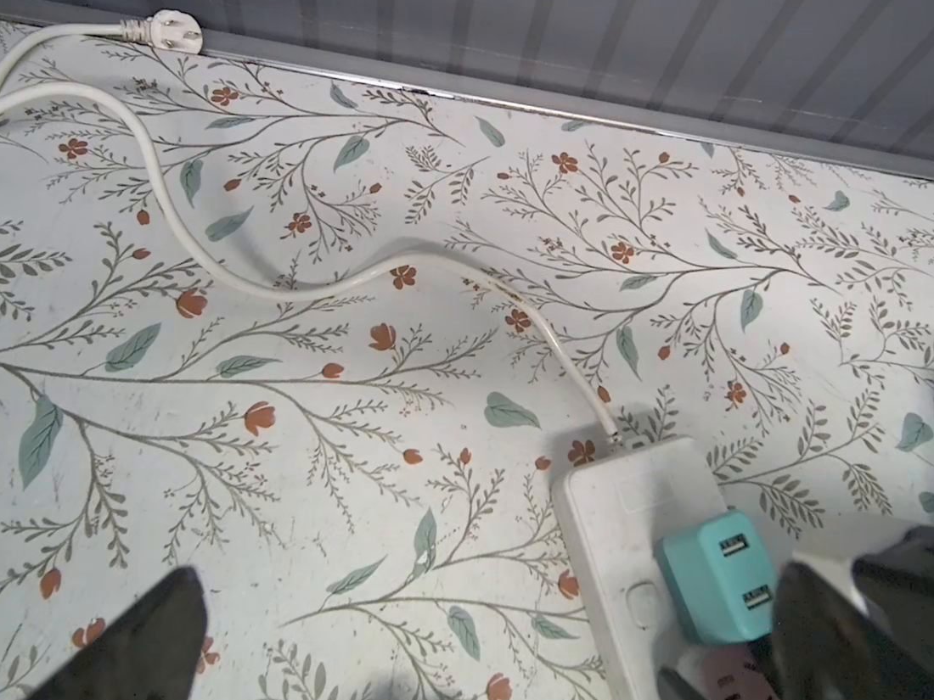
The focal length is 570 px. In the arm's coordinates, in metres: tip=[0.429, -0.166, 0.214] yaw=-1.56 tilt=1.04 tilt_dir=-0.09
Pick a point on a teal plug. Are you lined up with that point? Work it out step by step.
Teal plug: pixel (716, 562)
Spot straight below the gripper: (408, 642)
Offset right in the image ≈ 0.113 m
Offset up in the image ≈ 0.022 m
Image right, in the arm's axes = (cos(yaw), sin(yaw)) = (cos(-1.56), sin(-1.56)) = (0.011, -1.000)
Image up, in the arm's axes = (-sin(yaw), cos(yaw)) = (1.000, 0.011)
Move = offset right × image right + offset up × image up = 0.113 × (0.011, -1.000) + 0.022 × (1.000, 0.011) = (0.023, -0.113) m
Target = tip + move = (0.429, -0.166) + (0.023, -0.113) = (0.452, -0.279) m
Distance to move = √(0.023² + (-0.113)²) = 0.115 m
Lined up (within 0.02 m)? 0.115 ≥ 0.02, so no
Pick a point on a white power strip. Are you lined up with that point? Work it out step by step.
White power strip: pixel (648, 492)
Spot straight below the gripper: (408, 642)
Offset right in the image ≈ 0.111 m
Offset up in the image ≈ 0.057 m
Image right, in the arm's axes = (cos(yaw), sin(yaw)) = (cos(-1.56), sin(-1.56)) = (0.011, -1.000)
Image up, in the arm's axes = (-sin(yaw), cos(yaw)) = (1.000, 0.011)
Move = offset right × image right + offset up × image up = 0.111 × (0.011, -1.000) + 0.057 × (1.000, 0.011) = (0.058, -0.110) m
Target = tip + move = (0.429, -0.166) + (0.058, -0.110) = (0.487, -0.276) m
Distance to move = √(0.058² + (-0.110)²) = 0.124 m
Lined up (within 0.02 m)? 0.124 ≥ 0.02, so no
